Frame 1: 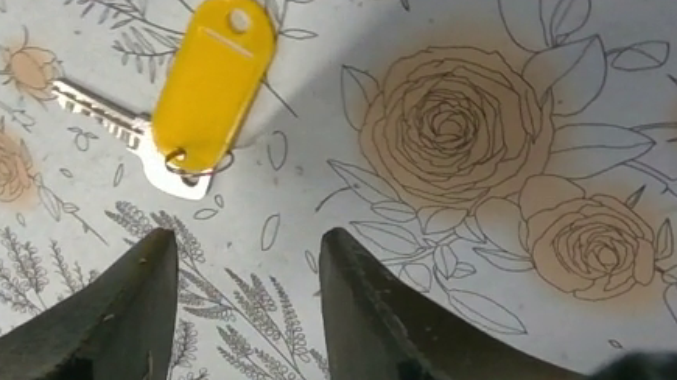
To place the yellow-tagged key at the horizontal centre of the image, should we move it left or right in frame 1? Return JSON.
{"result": "right"}

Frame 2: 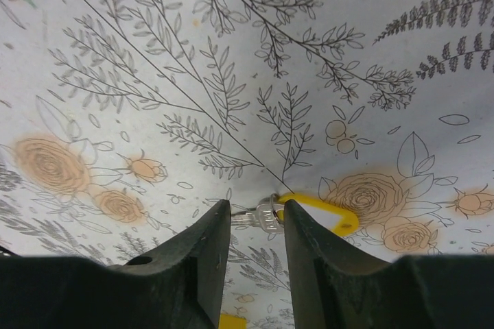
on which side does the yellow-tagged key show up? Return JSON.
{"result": "right"}

